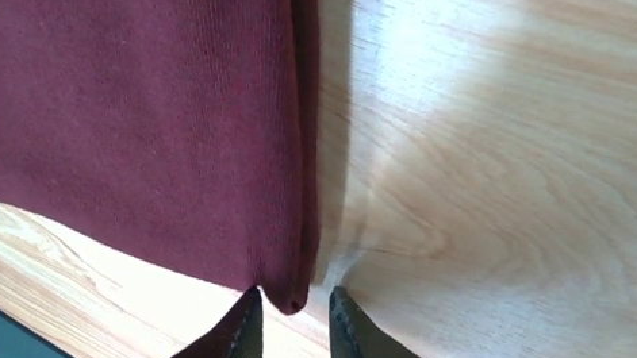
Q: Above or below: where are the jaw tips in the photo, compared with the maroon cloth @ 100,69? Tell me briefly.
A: In the photo, the jaw tips are below the maroon cloth @ 100,69.
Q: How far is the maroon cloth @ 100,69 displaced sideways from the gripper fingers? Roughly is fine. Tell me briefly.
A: 5 cm to the left, approximately.
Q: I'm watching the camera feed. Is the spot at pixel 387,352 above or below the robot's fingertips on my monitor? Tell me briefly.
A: In the shot, the spot at pixel 387,352 is below the robot's fingertips.
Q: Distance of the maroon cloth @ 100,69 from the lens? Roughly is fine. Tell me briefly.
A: Maybe 14 cm.
